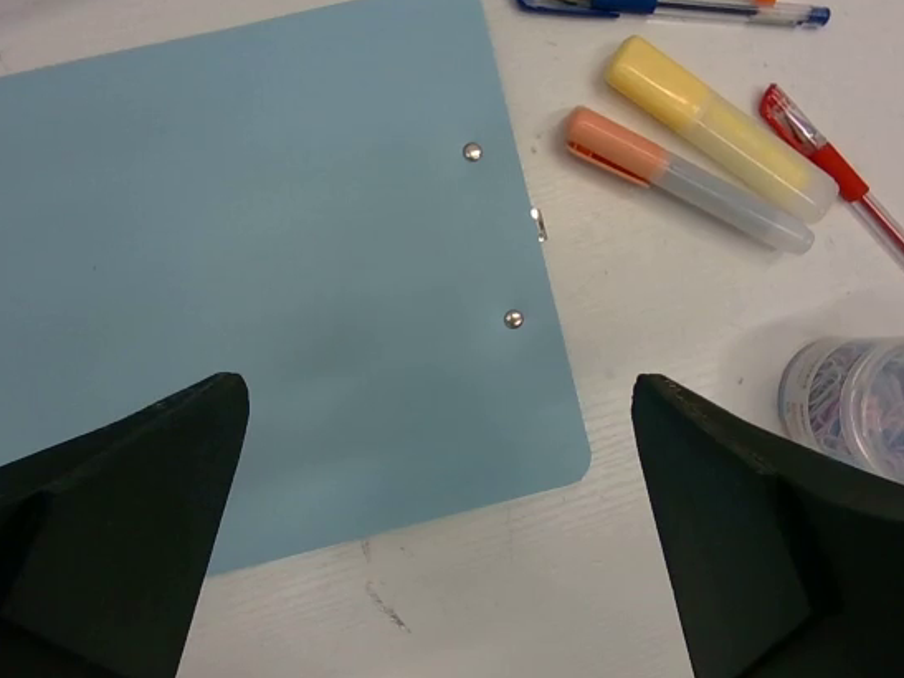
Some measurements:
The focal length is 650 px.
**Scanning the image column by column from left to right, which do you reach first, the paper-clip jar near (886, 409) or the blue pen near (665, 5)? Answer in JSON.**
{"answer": "the blue pen"}

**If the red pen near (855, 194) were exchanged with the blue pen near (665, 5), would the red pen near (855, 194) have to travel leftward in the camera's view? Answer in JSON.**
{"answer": "yes"}

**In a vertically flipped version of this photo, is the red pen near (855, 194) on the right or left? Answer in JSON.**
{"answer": "right"}

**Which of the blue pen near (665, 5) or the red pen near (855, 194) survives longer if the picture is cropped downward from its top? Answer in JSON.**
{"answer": "the red pen"}

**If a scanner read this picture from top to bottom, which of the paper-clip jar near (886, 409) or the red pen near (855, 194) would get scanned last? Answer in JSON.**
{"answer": "the paper-clip jar"}

